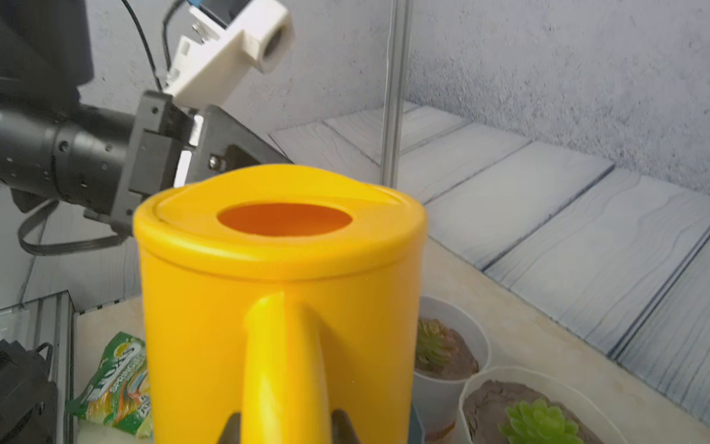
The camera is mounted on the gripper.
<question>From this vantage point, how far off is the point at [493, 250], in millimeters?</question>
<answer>791</answer>
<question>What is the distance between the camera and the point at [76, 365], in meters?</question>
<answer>0.528</answer>
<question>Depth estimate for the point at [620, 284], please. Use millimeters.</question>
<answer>631</answer>
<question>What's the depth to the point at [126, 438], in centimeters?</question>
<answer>45.7</answer>
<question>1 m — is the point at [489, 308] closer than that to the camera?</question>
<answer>yes</answer>
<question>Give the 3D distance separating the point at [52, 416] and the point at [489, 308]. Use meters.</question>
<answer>0.641</answer>
